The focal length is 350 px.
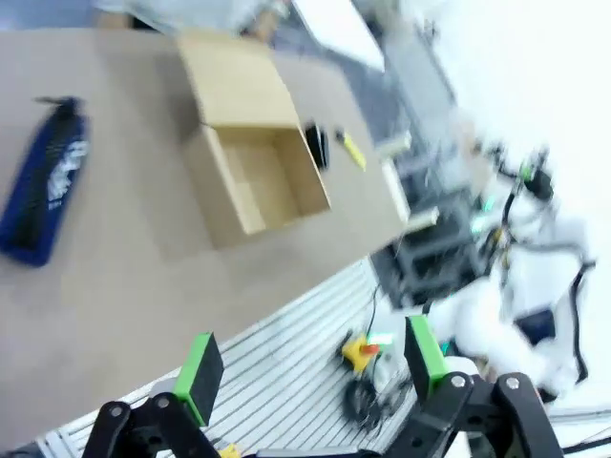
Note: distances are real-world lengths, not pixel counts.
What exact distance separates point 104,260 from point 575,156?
4314mm

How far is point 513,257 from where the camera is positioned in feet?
7.987

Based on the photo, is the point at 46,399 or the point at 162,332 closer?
the point at 46,399

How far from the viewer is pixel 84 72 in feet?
1.450

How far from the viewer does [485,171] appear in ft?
8.559

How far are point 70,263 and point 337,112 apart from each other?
2.800 ft

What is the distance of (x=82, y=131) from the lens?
14.13 inches

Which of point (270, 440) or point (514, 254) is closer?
point (270, 440)

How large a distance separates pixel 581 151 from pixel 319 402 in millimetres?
3980

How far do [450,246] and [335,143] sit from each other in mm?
2017

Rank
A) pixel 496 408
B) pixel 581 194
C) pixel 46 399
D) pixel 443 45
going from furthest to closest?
pixel 443 45 > pixel 581 194 > pixel 46 399 > pixel 496 408

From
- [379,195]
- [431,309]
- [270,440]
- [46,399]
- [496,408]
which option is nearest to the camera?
[496,408]

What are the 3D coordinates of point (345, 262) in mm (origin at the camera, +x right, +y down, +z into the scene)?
(93, 69, 819)

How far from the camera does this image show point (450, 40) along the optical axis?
3.503m

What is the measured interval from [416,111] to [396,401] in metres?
3.657

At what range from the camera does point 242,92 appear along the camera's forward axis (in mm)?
585

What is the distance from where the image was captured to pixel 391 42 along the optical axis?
3721 millimetres

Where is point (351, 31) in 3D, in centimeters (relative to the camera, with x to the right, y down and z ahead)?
(20.3, -90.0, 134.2)

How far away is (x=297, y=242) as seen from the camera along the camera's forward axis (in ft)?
2.346

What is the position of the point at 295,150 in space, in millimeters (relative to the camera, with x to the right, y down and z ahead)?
(-22, -175, 708)

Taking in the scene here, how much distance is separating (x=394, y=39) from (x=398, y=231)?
360.4 cm

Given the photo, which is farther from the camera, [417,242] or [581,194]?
[581,194]

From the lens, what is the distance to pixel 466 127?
2600 mm
